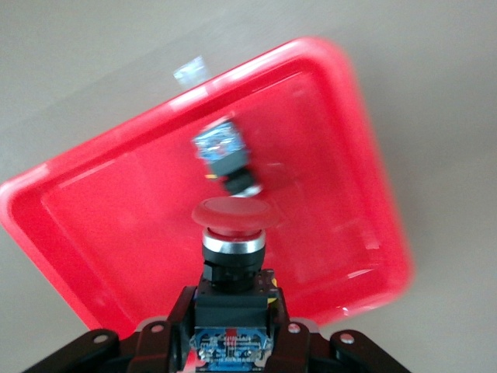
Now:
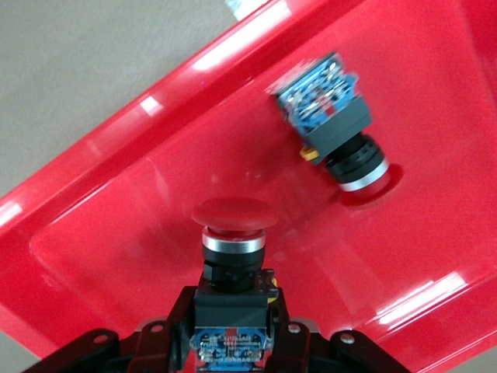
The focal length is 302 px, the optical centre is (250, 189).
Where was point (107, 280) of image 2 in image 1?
[87, 228]
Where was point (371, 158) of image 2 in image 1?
[245, 184]
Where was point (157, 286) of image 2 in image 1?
[117, 238]
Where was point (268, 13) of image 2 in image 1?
[190, 96]
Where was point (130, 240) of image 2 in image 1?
[104, 206]
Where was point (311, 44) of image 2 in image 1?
[225, 110]
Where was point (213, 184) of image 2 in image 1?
[159, 181]
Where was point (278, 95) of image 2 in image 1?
[196, 138]
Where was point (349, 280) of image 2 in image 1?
hidden
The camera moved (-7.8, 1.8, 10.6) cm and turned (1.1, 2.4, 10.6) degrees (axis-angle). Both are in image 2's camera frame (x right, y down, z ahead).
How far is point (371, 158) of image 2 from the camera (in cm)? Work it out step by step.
Match in image 1: (245, 184)
Lens distortion: small
With the camera's turn undone = (245, 184) rotated by (-1.1, -2.4, -10.6) degrees = (232, 192)
Disparity in x = 232 - 371 = -139 px
Pixels from centre = 232 - 250 = -18 px
Depth = (focal length * move right - pixels from centre * move ahead) / disparity = (302 * (-7.8) - (-18) * 10.6) / (-139) = (-2355.6 - (-190.8)) / (-139) = -2164.8 / (-139) = 15.6 cm
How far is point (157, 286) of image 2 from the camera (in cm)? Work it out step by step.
Match in image 1: (117, 238)
Lens distortion: small
With the camera's turn undone = (117, 238) rotated by (-1.1, -2.4, -10.6) degrees = (113, 270)
Disparity in x = 113 - 157 = -44 px
Pixels from centre = 113 - 250 = -137 px
Depth = (focal length * move right - pixels from centre * move ahead) / disparity = (302 * (-7.8) - (-137) * 10.6) / (-44) = (-2355.6 - (-1452.2)) / (-44) = -903.4 / (-44) = 20.5 cm
